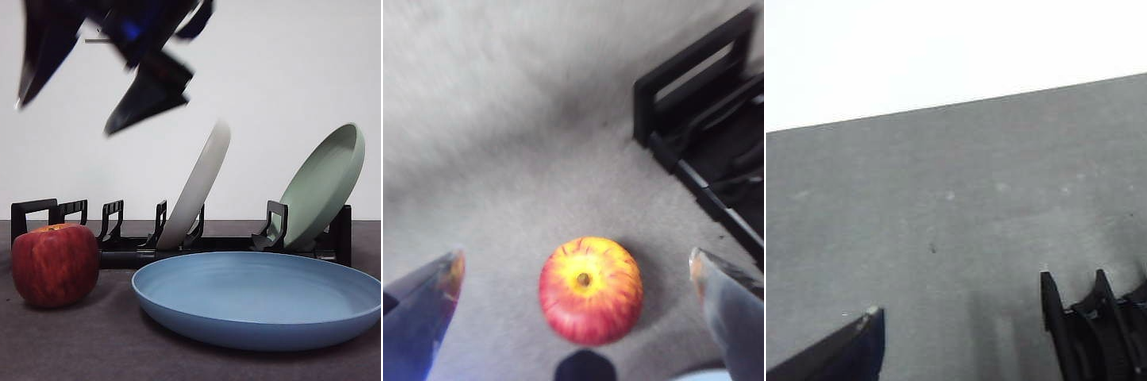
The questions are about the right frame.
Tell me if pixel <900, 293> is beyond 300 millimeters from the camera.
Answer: yep
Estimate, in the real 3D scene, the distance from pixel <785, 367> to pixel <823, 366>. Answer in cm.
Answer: 0.7 centimeters
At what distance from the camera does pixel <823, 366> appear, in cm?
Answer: 10.1 centimeters
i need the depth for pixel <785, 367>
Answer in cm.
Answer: 10.1 centimeters
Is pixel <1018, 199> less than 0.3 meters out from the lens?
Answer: nope
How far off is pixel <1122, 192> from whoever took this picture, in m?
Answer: 0.646 meters
